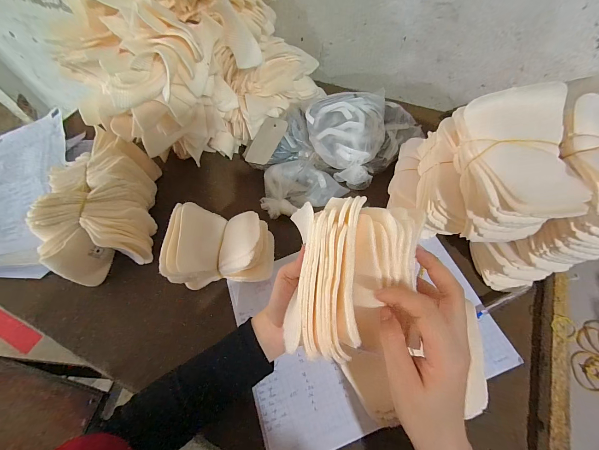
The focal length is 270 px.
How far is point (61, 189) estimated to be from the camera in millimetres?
405

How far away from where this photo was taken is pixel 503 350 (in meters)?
0.352

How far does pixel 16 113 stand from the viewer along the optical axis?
1.235 meters

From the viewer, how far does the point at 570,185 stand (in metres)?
0.254

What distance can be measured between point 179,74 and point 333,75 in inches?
14.62

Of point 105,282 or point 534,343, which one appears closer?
point 534,343

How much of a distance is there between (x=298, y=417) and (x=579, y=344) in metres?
0.376

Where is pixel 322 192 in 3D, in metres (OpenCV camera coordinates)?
(0.041, -0.059, 0.471)

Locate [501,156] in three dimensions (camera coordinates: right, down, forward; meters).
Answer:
(0.210, -0.071, 0.275)

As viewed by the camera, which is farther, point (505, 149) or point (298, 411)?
point (298, 411)

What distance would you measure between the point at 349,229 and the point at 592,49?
0.528 meters

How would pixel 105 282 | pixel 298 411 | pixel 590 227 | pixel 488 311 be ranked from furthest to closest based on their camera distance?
1. pixel 105 282
2. pixel 488 311
3. pixel 298 411
4. pixel 590 227

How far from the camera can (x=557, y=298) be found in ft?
1.216

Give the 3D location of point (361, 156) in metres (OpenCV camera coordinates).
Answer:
(0.108, -0.119, 0.460)

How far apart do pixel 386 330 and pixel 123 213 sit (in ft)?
1.273

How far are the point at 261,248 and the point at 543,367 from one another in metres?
0.400

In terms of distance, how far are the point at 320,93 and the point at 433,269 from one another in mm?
489

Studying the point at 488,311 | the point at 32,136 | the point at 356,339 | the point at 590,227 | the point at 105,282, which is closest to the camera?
the point at 356,339

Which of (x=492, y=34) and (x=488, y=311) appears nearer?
(x=488, y=311)

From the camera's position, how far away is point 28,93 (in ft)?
3.969

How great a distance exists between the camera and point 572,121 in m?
0.282

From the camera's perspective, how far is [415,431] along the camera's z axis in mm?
204

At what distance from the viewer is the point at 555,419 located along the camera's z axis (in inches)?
12.14
